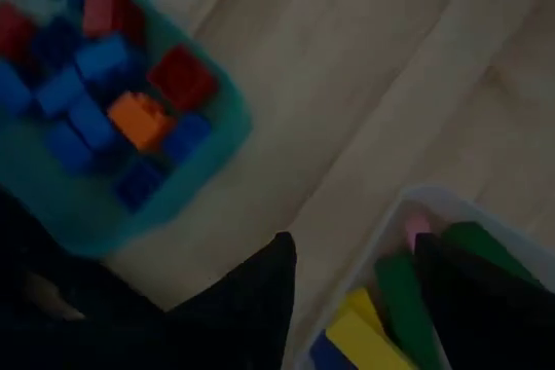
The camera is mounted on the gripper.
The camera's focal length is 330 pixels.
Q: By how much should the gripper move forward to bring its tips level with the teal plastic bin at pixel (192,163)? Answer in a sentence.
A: The forward offset of the teal plastic bin at pixel (192,163) from the gripper's fingertips along the approach axis is 11.0 cm.
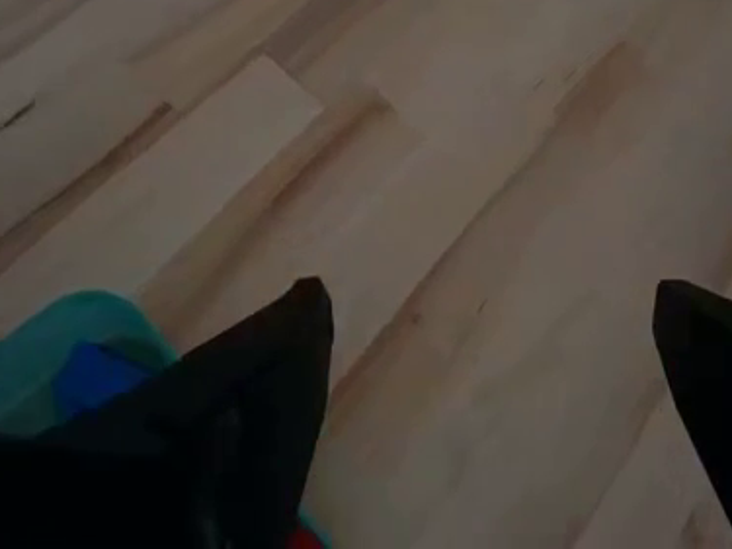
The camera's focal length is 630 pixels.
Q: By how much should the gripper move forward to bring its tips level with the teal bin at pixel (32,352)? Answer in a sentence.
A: The forward offset of the teal bin at pixel (32,352) from the gripper's fingertips along the approach axis is 8.7 cm.
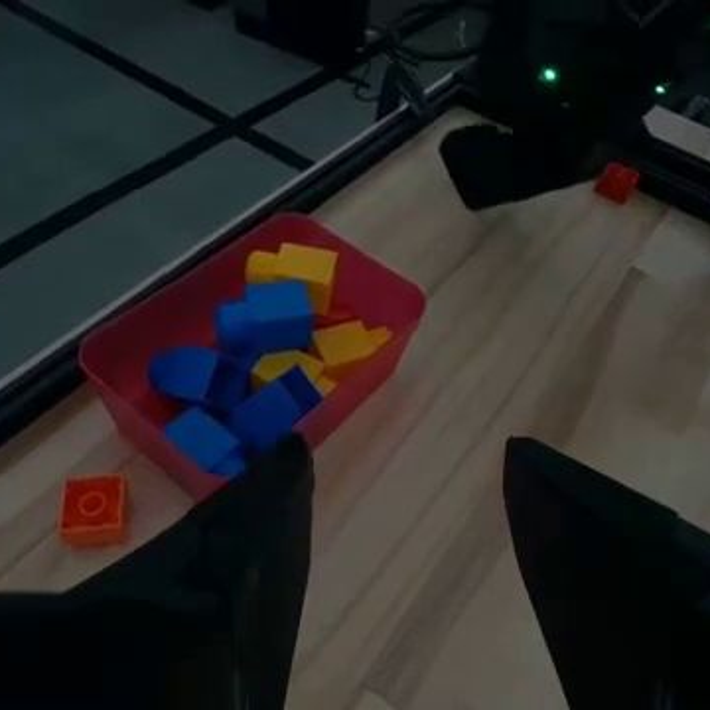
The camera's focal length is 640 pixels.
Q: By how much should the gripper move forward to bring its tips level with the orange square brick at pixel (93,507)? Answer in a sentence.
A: The forward offset of the orange square brick at pixel (93,507) from the gripper's fingertips along the approach axis is 20.4 cm.
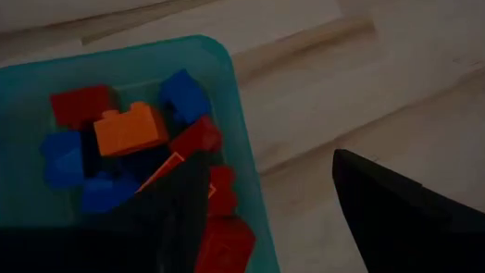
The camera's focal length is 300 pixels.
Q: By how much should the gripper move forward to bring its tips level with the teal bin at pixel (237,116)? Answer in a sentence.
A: The forward offset of the teal bin at pixel (237,116) from the gripper's fingertips along the approach axis is 6.6 cm.
